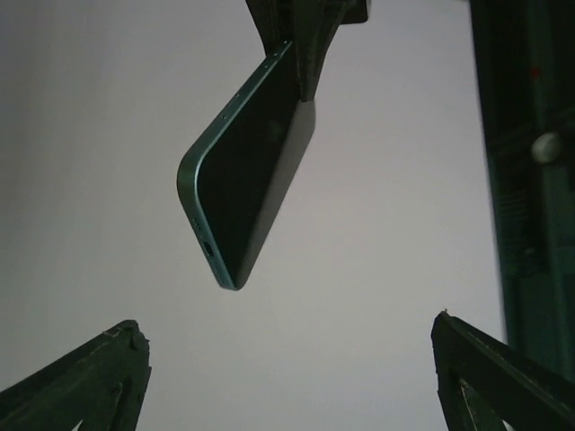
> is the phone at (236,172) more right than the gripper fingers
No
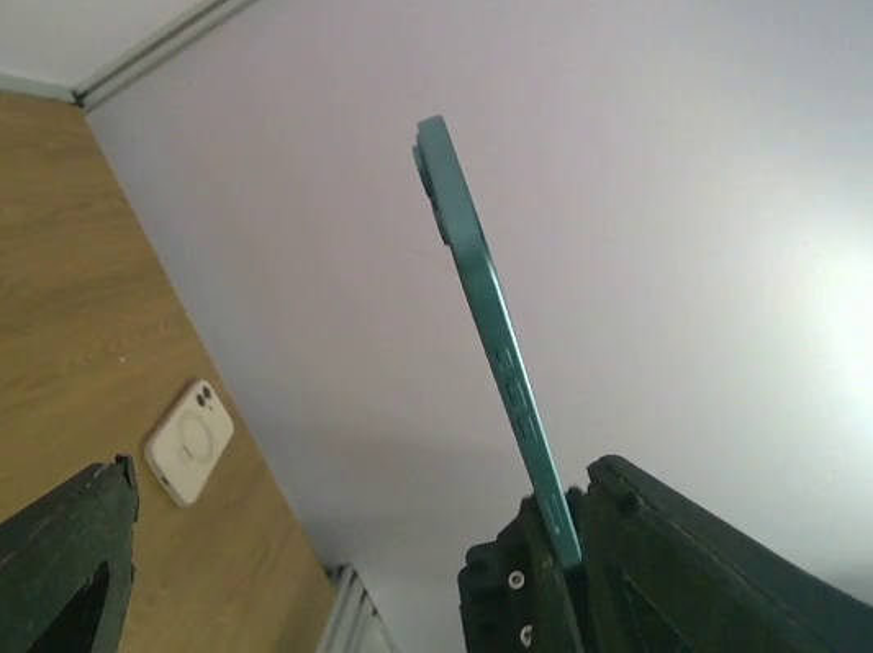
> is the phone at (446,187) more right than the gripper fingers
Yes
